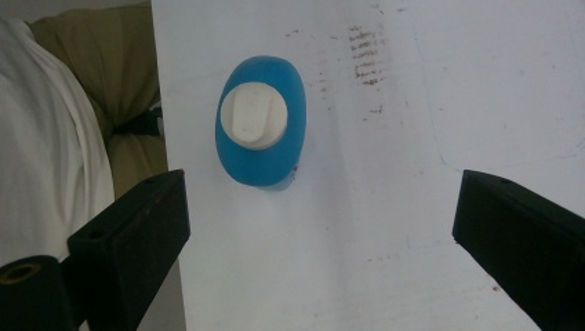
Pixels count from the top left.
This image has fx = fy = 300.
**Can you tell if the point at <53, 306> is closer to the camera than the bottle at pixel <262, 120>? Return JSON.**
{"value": true}

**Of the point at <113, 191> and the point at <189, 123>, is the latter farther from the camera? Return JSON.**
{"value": false}

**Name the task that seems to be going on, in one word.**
Grasping

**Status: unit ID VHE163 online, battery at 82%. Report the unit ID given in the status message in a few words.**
The unit ID is VHE163.

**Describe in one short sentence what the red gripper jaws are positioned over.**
The gripper jaws are black, not red, and they are over a white surface.

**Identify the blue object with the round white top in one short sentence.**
It looks like a blue bottle with a white cap.

